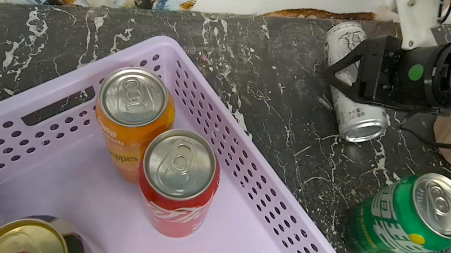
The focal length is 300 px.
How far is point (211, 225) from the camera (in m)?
0.324
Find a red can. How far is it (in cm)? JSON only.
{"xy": [180, 171], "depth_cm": 22.5}
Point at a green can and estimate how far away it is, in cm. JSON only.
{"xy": [413, 219], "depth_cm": 25.0}
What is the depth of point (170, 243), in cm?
31.0
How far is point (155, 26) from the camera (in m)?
0.424
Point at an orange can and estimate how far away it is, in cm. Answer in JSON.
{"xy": [136, 112], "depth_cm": 23.8}
